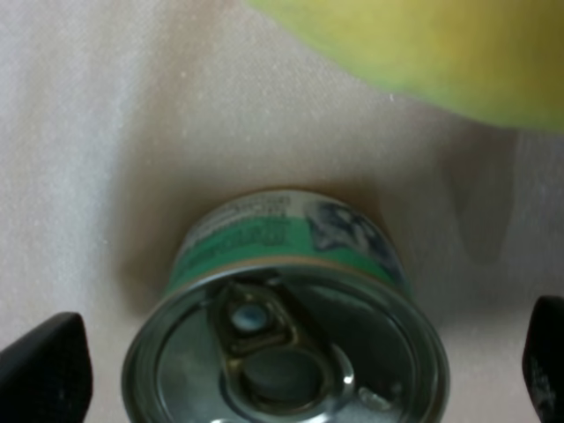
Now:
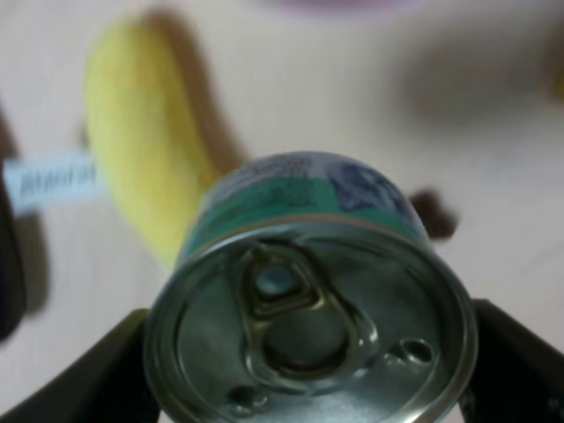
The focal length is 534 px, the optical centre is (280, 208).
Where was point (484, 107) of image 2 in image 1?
out of view
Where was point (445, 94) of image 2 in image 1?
out of view
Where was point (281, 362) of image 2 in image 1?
moved
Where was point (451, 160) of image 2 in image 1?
out of view
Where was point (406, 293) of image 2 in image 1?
on the gripper
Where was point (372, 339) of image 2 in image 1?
moved
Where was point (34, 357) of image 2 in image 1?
out of view
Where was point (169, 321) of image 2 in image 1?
on the gripper
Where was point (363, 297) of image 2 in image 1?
moved
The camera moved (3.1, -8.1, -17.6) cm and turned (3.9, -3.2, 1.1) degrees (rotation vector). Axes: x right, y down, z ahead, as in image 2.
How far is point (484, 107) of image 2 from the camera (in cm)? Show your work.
In image 1: out of view, so can't triangulate
Depth by eye ≈ 23.3 cm
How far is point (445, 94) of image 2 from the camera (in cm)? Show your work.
In image 1: out of view, so can't triangulate
Depth by eye ≈ 23.2 cm
